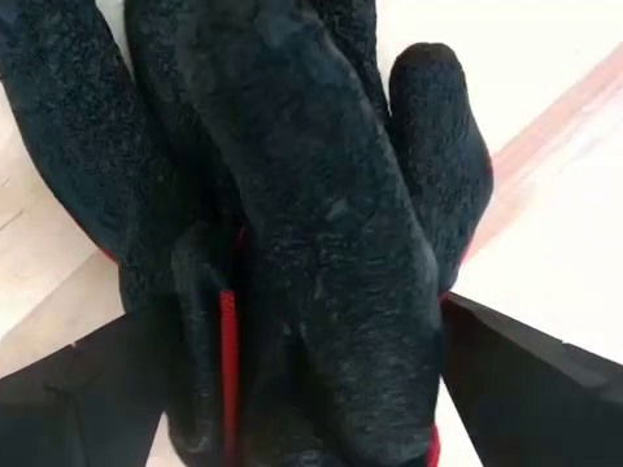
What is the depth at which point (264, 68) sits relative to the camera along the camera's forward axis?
67mm

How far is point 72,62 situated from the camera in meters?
0.08

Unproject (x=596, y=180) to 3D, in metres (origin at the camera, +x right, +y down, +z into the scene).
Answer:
(0.108, -0.020, 0.172)

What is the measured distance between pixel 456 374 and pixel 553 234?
0.10 m

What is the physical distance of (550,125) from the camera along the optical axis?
154 mm

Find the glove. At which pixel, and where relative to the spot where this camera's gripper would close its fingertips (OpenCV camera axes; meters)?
(284, 170), offset (-0.004, -0.030, -0.038)

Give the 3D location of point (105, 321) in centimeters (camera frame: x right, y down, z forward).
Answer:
(-6.0, 2.5, 11.6)

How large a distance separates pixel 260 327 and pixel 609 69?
0.502 ft

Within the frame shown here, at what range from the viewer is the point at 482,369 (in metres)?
0.09

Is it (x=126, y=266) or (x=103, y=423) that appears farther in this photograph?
(x=126, y=266)

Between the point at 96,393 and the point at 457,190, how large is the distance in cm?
7.9

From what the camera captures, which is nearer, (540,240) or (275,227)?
(275,227)

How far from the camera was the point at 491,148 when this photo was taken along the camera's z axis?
148mm

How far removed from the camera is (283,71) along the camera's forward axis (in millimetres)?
67

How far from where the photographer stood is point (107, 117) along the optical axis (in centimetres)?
8.5

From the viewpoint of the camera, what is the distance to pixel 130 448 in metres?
0.07

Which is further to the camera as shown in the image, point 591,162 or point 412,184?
point 591,162
